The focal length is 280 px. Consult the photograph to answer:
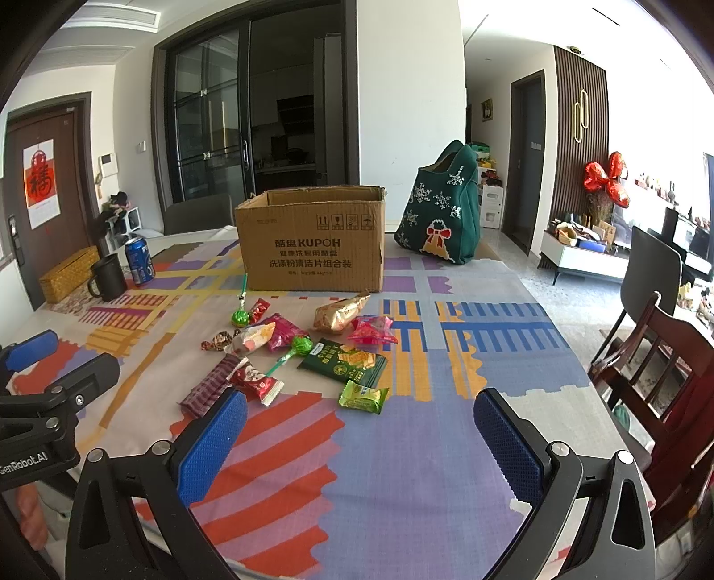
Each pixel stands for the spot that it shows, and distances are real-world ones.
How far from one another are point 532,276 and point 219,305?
8.260 ft

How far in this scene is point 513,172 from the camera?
2914 millimetres

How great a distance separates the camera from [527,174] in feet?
9.136

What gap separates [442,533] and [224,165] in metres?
2.113

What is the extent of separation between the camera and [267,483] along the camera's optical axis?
0.187 m

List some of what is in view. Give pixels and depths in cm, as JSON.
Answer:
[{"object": "dark green cracker pack", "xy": [342, 361], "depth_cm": 30.1}]

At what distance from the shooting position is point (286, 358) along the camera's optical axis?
0.307 m

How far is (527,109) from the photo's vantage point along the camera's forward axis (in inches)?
93.10

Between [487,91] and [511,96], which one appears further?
[487,91]

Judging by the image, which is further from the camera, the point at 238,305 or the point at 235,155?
the point at 235,155

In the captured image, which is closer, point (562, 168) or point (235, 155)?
point (235, 155)

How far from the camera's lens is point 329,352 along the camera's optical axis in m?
0.313

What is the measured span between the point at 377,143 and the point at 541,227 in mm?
1931

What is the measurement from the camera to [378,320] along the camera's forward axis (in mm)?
341

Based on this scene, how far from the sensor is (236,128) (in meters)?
1.431

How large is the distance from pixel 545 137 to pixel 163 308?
3.146 meters

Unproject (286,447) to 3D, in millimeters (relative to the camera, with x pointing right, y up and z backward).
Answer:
(-67, -127, -220)

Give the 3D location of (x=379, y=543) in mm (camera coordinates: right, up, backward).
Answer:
(13, -173, -146)
